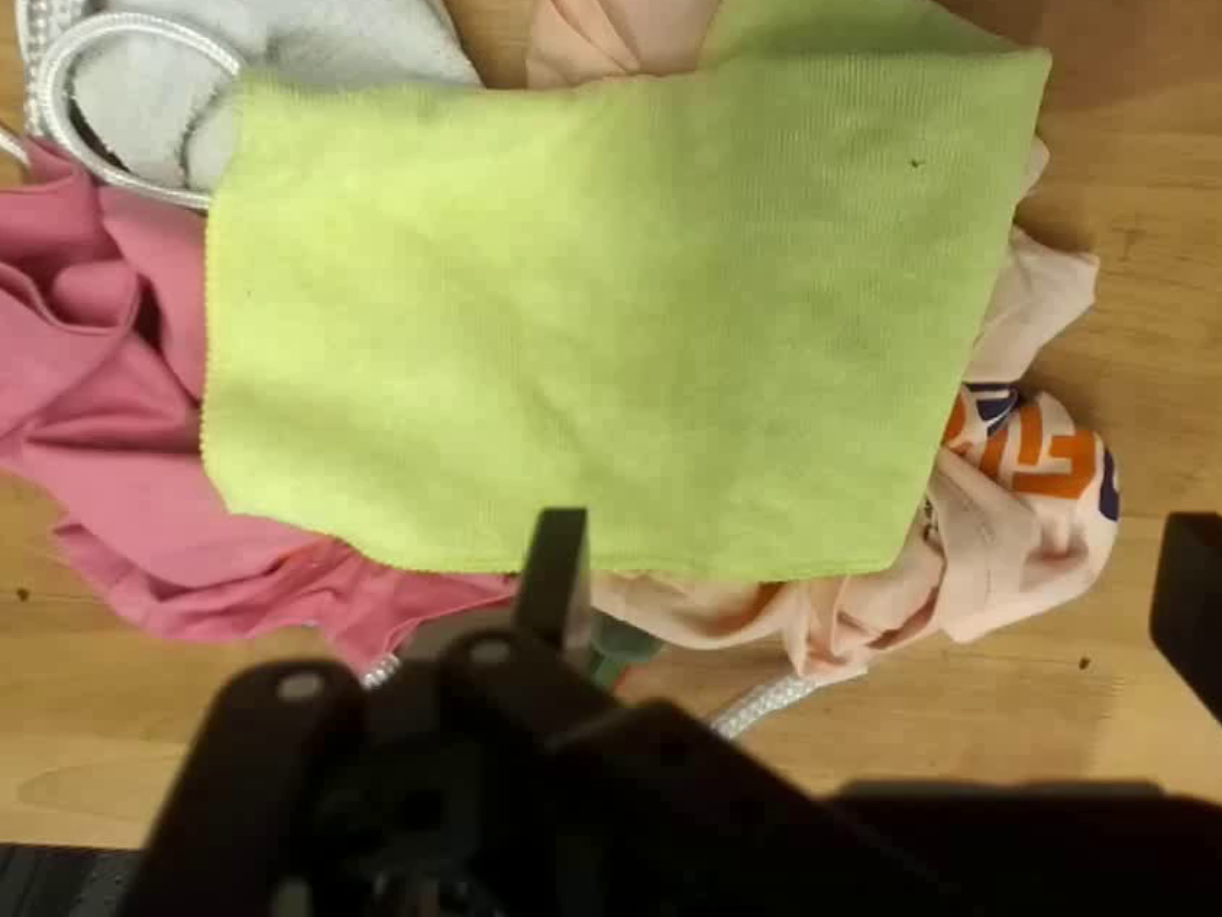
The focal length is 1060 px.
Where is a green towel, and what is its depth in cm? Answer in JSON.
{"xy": [604, 296], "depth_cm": 32.1}
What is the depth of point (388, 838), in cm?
11.3
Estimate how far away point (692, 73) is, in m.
0.323
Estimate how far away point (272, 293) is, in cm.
31.2
